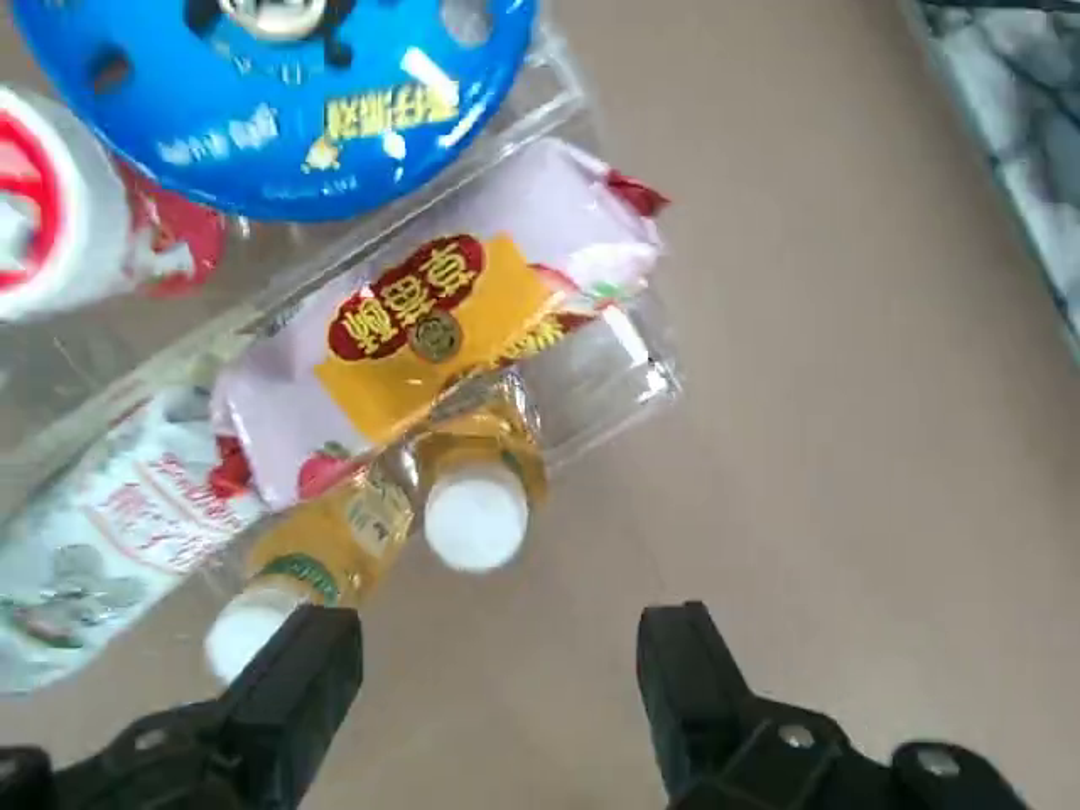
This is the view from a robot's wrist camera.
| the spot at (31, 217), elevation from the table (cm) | 23 |
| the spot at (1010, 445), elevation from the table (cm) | 0 |
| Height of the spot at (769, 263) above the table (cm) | 0 |
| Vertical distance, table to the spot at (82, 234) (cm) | 23 |
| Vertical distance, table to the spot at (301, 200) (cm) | 26 |
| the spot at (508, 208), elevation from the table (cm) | 17 |
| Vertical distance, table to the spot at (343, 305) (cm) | 17 |
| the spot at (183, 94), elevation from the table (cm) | 26 |
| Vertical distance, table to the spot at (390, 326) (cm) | 17 |
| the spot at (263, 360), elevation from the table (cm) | 17 |
